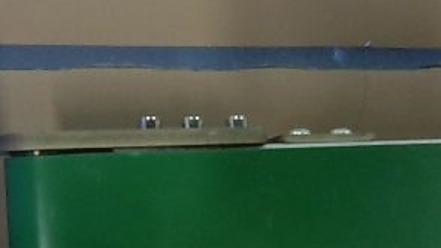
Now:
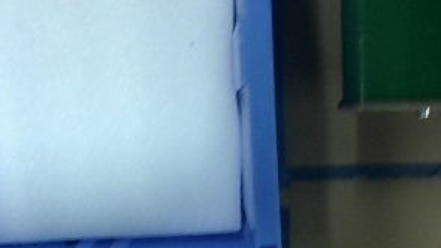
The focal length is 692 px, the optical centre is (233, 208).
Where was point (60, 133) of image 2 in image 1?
out of view
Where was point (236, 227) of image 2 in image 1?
out of view
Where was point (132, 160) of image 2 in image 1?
out of view
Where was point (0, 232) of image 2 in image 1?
out of view
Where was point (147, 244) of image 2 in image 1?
out of view
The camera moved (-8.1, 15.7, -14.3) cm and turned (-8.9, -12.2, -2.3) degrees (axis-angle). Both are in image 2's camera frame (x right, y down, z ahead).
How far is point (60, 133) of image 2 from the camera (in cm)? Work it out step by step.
Same point in image 1: out of view, so can't triangulate
Depth ≈ 41.0 cm
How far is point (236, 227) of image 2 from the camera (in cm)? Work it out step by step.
Same point in image 1: out of view, so can't triangulate
Depth ≈ 42.1 cm
